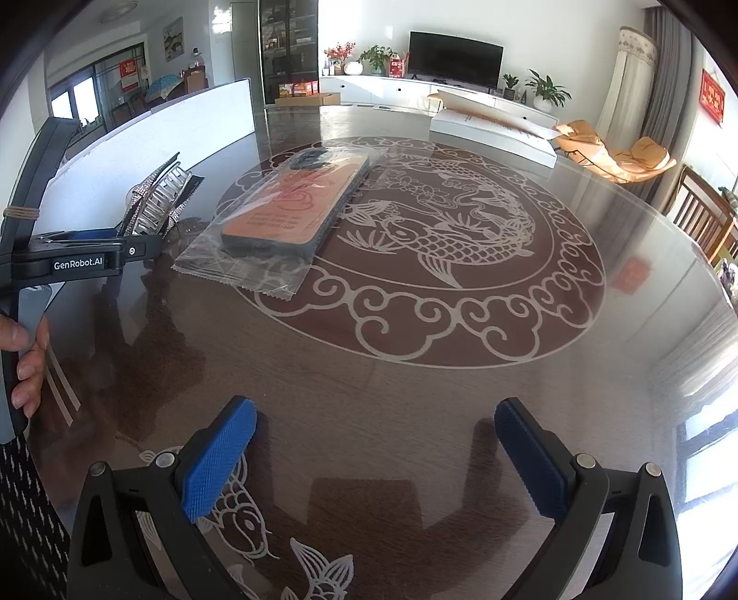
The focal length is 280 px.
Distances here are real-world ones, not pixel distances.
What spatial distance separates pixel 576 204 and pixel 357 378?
33.3 cm

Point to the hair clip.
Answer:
(159, 203)

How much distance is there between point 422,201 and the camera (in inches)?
8.81

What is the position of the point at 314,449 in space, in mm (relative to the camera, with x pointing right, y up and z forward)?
(-24, -54, 107)

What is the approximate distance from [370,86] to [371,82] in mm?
50

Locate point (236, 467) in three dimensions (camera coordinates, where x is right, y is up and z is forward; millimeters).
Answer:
(-58, -64, 98)

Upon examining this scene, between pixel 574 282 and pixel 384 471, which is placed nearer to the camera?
pixel 384 471

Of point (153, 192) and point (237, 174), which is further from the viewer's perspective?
point (237, 174)

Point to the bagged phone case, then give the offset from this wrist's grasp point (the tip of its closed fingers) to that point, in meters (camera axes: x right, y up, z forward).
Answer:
(295, 207), offset (-0.058, 0.116, 0.062)

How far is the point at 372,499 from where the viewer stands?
0.10m

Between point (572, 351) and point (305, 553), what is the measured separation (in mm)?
171

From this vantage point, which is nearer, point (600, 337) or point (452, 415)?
point (452, 415)

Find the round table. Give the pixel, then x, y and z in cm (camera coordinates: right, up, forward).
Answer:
(414, 397), at (1.8, -3.6, 12.2)

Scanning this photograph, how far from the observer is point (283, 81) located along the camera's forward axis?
7.629 ft

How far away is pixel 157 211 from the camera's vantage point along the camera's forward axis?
0.16 m

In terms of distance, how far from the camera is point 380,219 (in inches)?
8.00

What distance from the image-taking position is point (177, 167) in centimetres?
16.3

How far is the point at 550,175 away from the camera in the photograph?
31.1cm

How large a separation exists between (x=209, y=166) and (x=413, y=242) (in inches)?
11.89

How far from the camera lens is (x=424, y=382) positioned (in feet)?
0.42
